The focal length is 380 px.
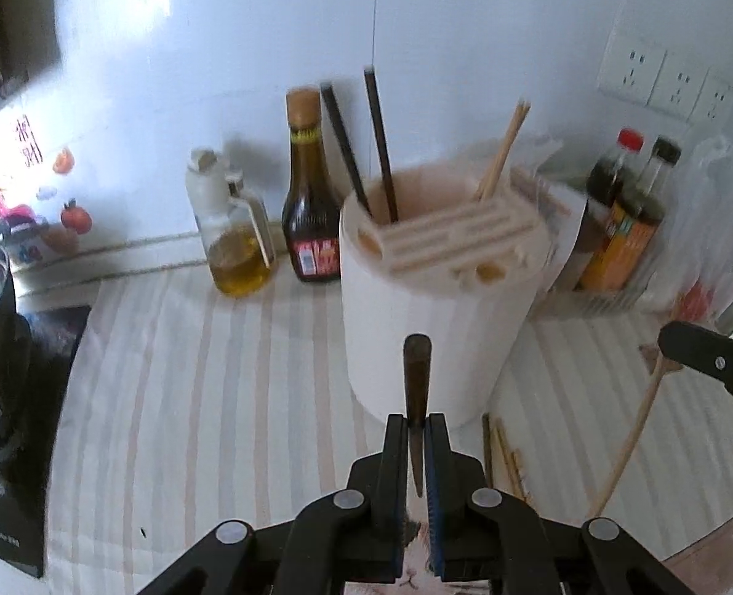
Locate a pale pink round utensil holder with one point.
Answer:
(430,328)

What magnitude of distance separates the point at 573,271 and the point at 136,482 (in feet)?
1.761

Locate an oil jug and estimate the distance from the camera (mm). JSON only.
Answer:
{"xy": [233, 240], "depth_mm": 406}

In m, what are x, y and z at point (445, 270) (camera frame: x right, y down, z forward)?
(0.045, -0.016, 0.213)

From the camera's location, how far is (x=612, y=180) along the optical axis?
365 millimetres

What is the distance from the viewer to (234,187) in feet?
1.171

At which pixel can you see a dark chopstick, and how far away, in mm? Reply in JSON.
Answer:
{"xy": [414, 376], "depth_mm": 97}

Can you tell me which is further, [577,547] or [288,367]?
[288,367]

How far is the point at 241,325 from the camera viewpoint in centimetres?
43.1

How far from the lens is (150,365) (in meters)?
0.396

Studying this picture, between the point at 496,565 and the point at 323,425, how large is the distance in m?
0.312

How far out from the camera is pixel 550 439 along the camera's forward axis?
13.01 inches

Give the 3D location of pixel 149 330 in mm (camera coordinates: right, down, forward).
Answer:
(-282, 37, 429)

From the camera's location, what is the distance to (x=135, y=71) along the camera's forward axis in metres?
0.294

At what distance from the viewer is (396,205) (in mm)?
278

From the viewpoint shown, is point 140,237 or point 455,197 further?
point 140,237

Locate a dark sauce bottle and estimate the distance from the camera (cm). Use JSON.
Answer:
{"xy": [308, 197], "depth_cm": 38.1}

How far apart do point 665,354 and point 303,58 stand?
384 mm

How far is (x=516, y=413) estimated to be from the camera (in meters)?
0.351

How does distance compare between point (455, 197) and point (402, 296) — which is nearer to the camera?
point (402, 296)

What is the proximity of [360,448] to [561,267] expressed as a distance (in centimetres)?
26.8
